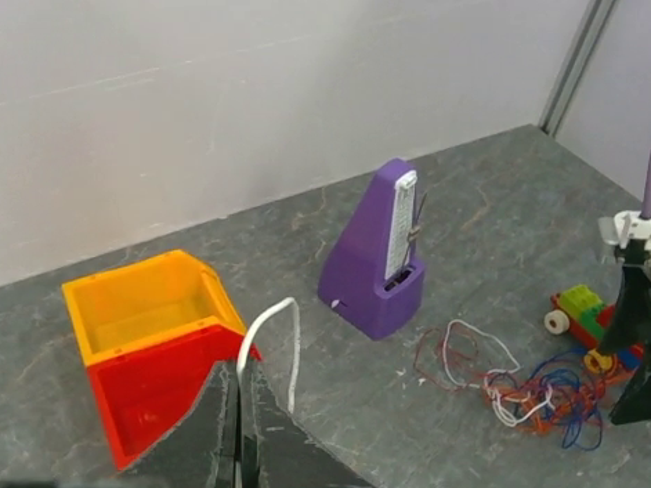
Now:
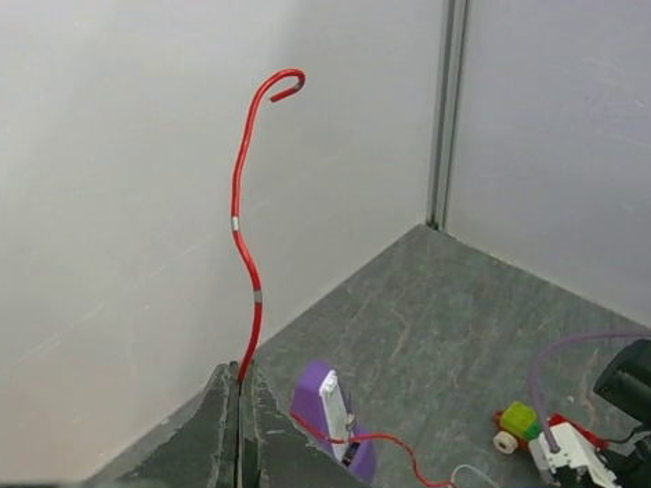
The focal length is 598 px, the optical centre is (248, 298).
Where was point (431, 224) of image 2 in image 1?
[543, 128]
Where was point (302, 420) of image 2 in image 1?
[364, 222]
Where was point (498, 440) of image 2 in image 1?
[550, 317]
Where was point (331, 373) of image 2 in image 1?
[412, 172]
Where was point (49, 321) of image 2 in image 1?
[151, 49]
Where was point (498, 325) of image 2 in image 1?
[582, 228]
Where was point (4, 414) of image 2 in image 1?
[83, 131]
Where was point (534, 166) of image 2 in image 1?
out of view
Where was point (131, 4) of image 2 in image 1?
out of view
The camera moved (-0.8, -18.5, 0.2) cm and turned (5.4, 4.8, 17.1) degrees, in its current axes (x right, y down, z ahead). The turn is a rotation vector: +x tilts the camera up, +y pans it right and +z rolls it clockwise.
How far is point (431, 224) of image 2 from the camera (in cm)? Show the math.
Same point in image 1: (543, 128)
Lens distortion: small
With the camera's turn undone = (543, 128) rotated by (-5.4, -4.8, -17.1) degrees = (426, 125)
Parallax in y = 125 - 224 = -99 px
Pixels from centre = 125 - 298 = -173 px
Depth = (focal length * move down - pixels from centre * move ahead) / parallax = (598 * (-18.5) - (-173) * 0.2) / (-99) = (-11063 - (-34.6)) / (-99) = -11028.4 / (-99) = 111.4 cm
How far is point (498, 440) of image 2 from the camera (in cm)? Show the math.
Same point in image 1: (550, 317)
Lens distortion: small
With the camera's turn undone = (550, 317) rotated by (-5.4, -4.8, -17.1) degrees = (491, 292)
Parallax in y = 292 - 440 = -148 px
Pixels from centre = 292 - 298 = -6 px
Depth = (focal length * move down - pixels from centre * move ahead) / parallax = (598 * (-18.5) - (-6) * 0.2) / (-148) = (-11063 - (-1.2)) / (-148) = -11061.8 / (-148) = 74.7 cm
